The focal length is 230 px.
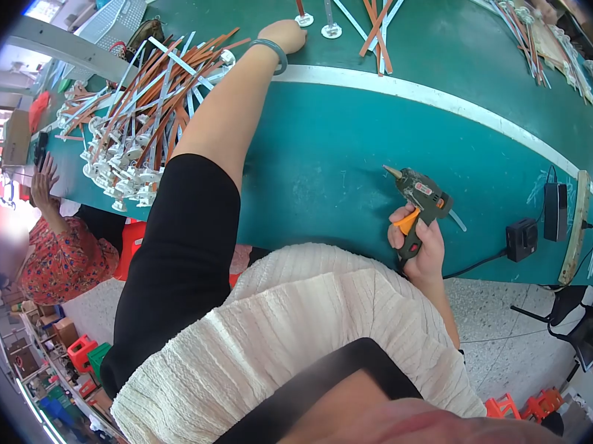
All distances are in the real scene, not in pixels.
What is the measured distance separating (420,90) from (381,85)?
7.5 centimetres

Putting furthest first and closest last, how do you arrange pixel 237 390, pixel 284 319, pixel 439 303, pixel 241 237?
pixel 241 237, pixel 439 303, pixel 284 319, pixel 237 390

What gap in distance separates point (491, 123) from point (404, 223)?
0.302 meters

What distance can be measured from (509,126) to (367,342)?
0.491 m

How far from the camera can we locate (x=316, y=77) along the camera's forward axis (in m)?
0.340

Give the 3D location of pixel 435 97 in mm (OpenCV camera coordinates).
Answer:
(246, -224, 307)

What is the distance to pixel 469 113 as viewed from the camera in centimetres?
29.7

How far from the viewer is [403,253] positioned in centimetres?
30.2

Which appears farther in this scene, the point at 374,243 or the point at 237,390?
the point at 374,243

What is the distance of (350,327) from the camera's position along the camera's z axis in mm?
201

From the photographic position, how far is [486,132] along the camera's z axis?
29.9cm

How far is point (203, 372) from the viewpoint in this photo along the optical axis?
0.348ft

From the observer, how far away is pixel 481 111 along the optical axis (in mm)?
291

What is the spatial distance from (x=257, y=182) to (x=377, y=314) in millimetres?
288

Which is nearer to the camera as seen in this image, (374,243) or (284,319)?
(284,319)

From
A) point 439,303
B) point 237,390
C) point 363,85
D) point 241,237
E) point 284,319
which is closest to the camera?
point 237,390

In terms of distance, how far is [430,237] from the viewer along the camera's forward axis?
0.269 meters

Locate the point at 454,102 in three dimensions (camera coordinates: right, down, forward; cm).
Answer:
(28.9, -22.3, 30.2)

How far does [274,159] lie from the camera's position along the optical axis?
0.378 m

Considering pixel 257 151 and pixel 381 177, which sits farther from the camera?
pixel 257 151

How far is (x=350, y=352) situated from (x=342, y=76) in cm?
40.2

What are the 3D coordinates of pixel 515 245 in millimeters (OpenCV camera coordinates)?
(407, 44, 275)

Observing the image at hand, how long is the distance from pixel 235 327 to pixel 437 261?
285 mm
